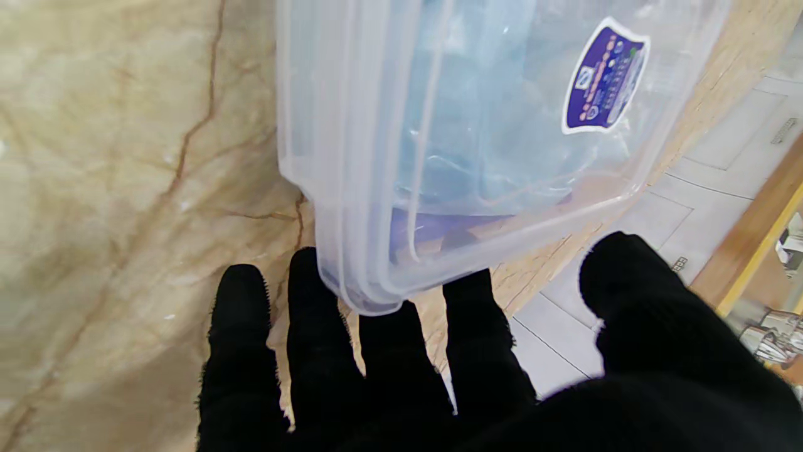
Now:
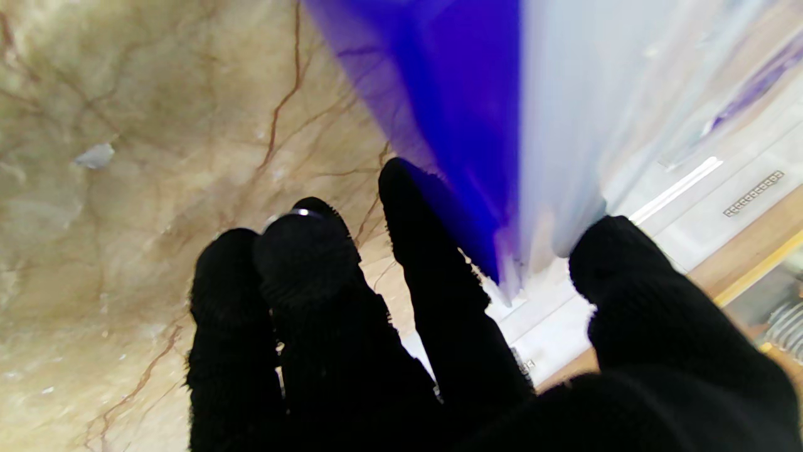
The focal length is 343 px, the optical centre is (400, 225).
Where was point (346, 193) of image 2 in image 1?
[260, 238]
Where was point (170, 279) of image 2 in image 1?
[34, 327]
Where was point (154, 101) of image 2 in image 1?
[61, 104]
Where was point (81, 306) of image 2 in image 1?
out of view
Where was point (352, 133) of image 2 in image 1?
[265, 174]
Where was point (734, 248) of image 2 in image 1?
hidden
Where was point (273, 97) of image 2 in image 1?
[185, 123]
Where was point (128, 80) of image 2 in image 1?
[39, 78]
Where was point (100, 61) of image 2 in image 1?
[16, 57]
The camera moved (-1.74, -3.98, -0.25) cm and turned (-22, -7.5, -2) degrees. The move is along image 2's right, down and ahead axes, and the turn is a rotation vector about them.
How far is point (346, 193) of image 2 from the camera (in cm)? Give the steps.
Same point in image 1: (260, 238)
Lens distortion: small
Without the rotation = (260, 238) rotated by (22, 7.5, 2) degrees = (305, 99)
Shift in y = 99 - 193 = -94 px
Pixels from centre = 99 - 225 = -126 px
Depth = (focal length * move down - pixels from centre * move ahead) / shift = (343 * (-3.98) - (-126) * (-0.25)) / (-94) = (-1365.14 - 31.5) / (-94) = -1396.64 / (-94) = 14.9 cm
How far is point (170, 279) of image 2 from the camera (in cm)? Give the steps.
Same point in image 1: (34, 327)
Lens distortion: too large to triangulate
Depth by eye: about 13.8 cm
